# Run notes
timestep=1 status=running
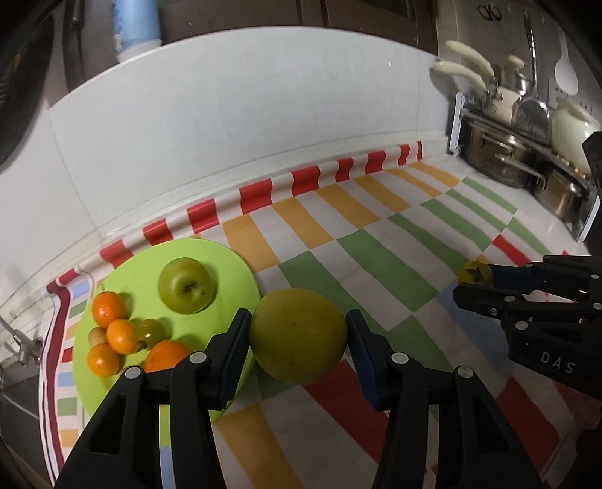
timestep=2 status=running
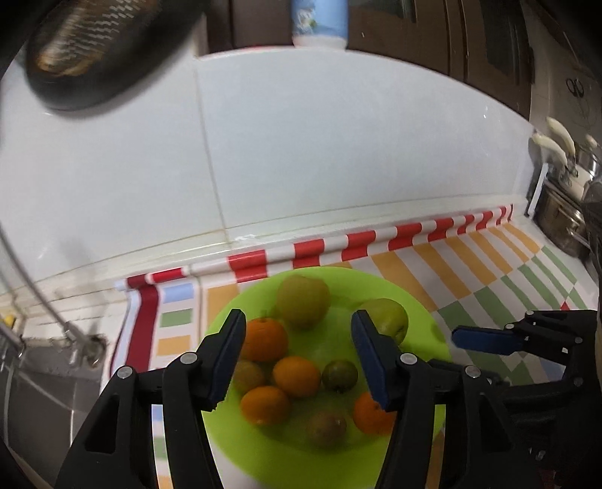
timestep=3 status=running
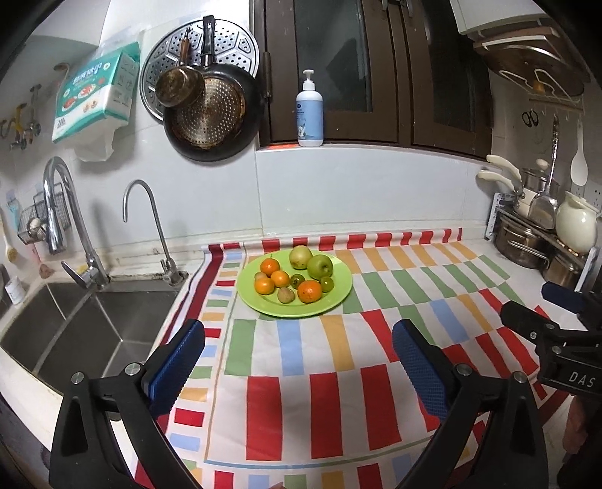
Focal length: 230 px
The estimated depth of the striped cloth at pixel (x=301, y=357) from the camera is 29.9cm.
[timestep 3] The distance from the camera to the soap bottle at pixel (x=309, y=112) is 43.5cm.
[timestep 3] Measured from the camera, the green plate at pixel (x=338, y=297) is 38.4cm away.
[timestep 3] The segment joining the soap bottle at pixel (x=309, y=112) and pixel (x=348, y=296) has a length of 39.3cm.
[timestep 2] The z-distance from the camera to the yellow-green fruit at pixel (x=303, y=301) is 19.7cm.
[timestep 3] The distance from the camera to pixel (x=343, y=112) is 49.1cm.
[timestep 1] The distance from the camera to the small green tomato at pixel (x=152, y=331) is 15.5cm.
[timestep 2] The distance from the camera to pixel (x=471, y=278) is 24.9cm.
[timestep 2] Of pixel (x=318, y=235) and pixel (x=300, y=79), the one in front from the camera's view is pixel (x=300, y=79).
